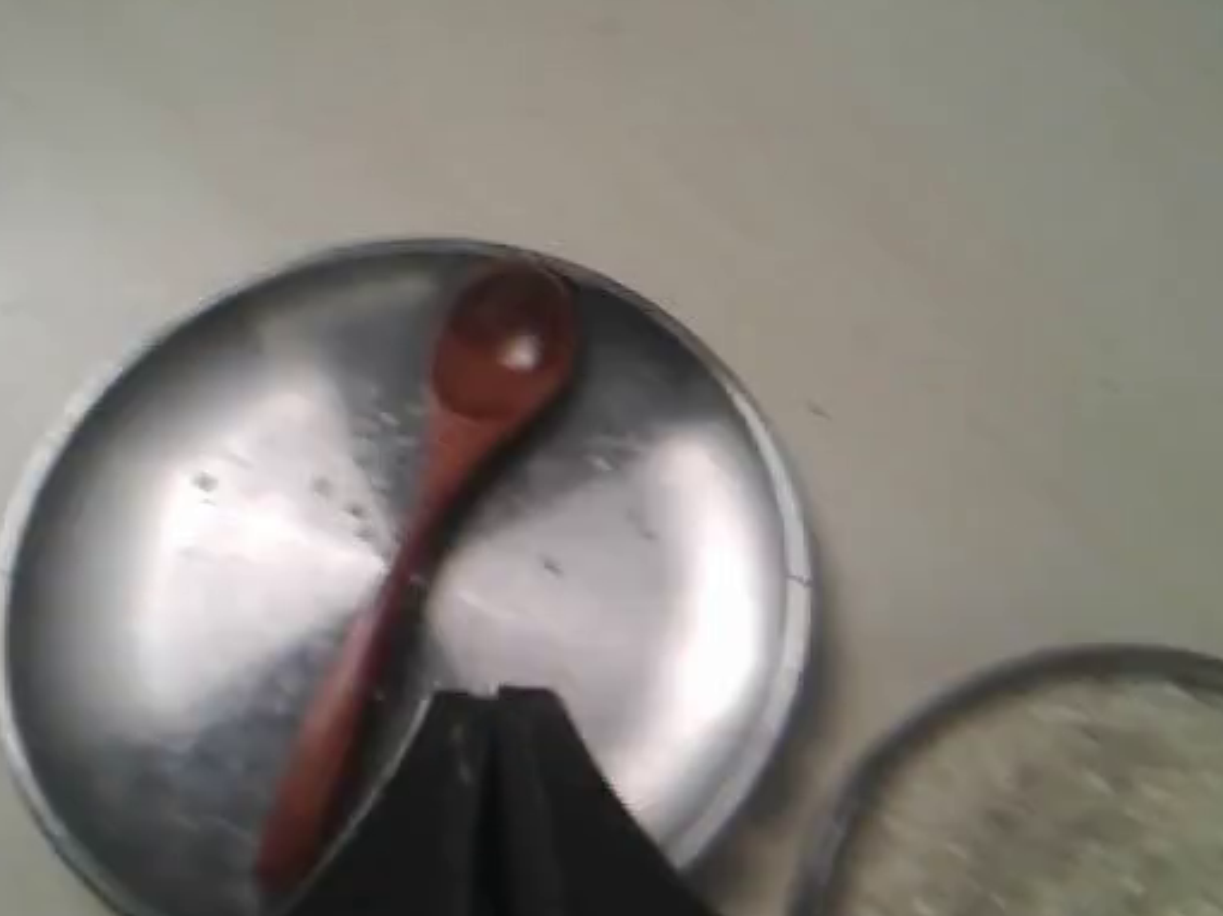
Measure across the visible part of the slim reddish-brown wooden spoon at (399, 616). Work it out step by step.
Physical size: about 17.0 cm
Endpoints: (293, 883), (540, 267)
Size in pixels = sqrt((540 - 293)^2 + (883 - 267)^2) = 664 px
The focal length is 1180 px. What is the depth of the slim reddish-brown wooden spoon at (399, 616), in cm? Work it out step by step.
Depth = focal length * physical size / size in pixels = 1180 * 17.0 / 664 = 30.2 cm
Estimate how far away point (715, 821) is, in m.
0.268
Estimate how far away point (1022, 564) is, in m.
0.314
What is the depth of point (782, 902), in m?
0.278
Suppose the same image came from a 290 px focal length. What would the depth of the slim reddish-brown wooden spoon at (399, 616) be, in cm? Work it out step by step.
Depth = focal length * physical size / size in pixels = 290 * 17.0 / 664 = 7.4 cm
